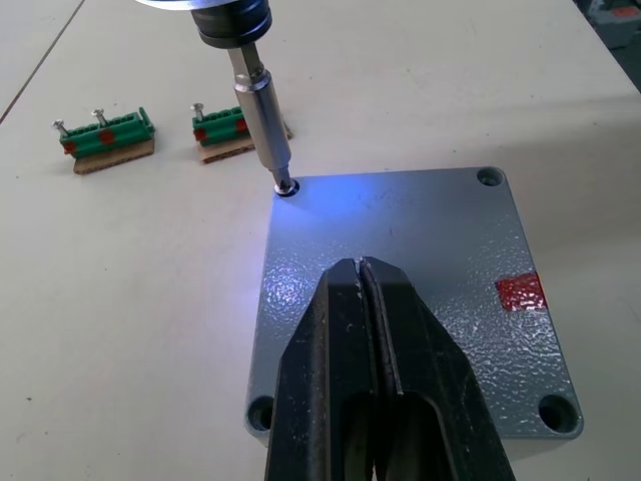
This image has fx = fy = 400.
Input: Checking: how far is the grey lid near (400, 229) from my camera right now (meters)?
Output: 0.116 meters, roughly.
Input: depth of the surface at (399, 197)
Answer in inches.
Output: About 4.8 inches from the camera.
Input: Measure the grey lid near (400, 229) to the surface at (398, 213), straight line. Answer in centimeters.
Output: The distance is about 0.6 centimeters.
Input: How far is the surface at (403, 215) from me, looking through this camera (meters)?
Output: Around 0.119 meters.
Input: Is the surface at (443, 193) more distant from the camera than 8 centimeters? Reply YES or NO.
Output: YES.
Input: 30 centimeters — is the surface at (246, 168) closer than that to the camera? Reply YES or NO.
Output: YES.
